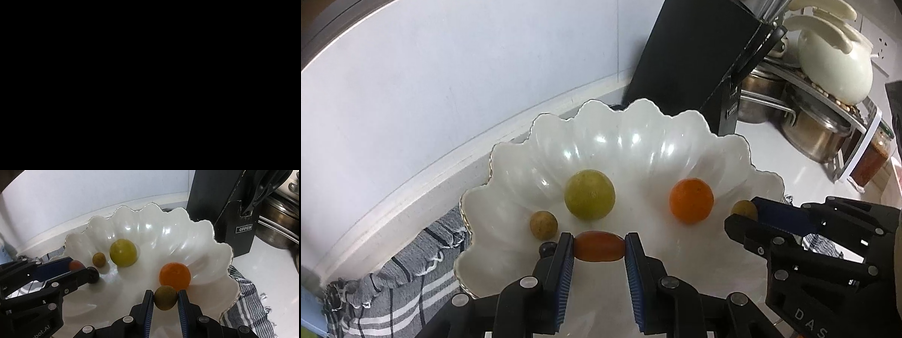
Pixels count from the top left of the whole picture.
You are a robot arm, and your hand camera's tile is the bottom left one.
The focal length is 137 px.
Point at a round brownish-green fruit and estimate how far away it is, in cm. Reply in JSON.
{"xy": [165, 297], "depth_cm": 11.4}
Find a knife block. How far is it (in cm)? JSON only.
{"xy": [227, 193], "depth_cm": 15.5}
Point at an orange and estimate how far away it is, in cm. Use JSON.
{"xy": [174, 276], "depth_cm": 18.2}
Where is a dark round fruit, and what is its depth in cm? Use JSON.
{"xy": [93, 274], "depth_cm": 20.3}
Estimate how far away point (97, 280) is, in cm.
21.0
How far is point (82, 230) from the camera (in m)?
0.290
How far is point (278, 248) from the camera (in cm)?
25.9
